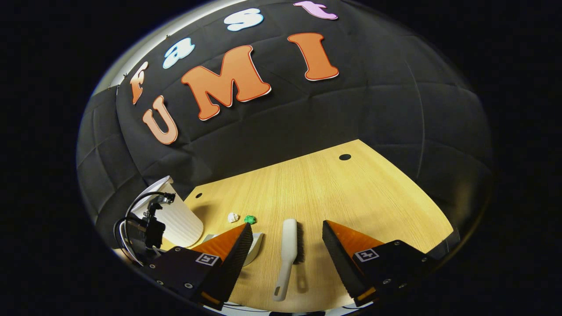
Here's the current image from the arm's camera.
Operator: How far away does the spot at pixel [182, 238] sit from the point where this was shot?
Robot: 32.1 cm
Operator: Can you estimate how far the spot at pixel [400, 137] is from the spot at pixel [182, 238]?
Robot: 125.1 cm
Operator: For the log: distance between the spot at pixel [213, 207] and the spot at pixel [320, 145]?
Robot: 64.5 cm
